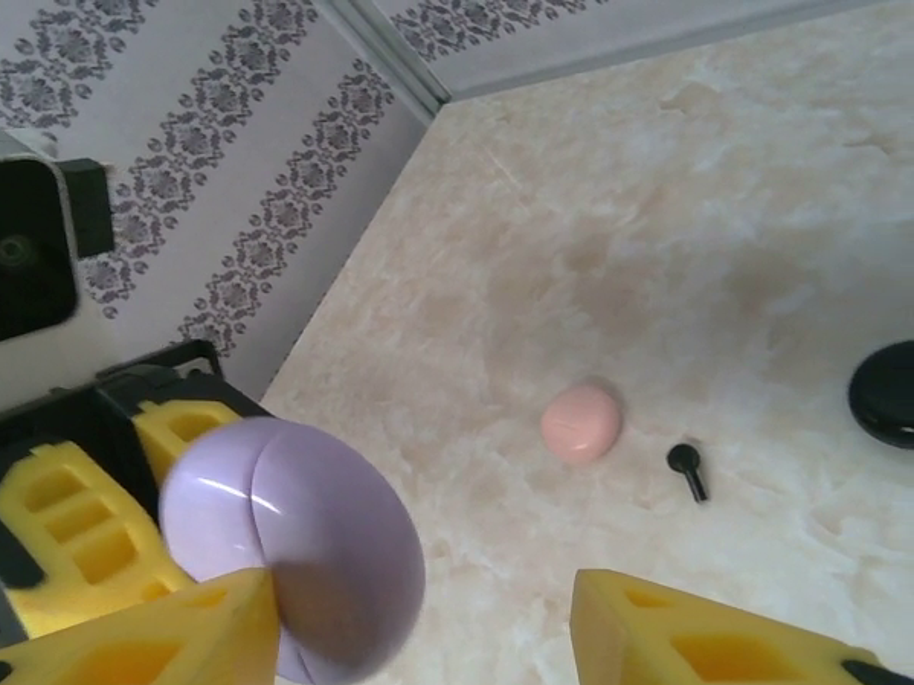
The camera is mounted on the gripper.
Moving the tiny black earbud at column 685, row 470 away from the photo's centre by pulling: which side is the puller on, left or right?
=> right
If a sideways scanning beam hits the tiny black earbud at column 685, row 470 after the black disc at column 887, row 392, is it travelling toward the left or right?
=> left
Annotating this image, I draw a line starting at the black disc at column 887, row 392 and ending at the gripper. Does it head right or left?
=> left
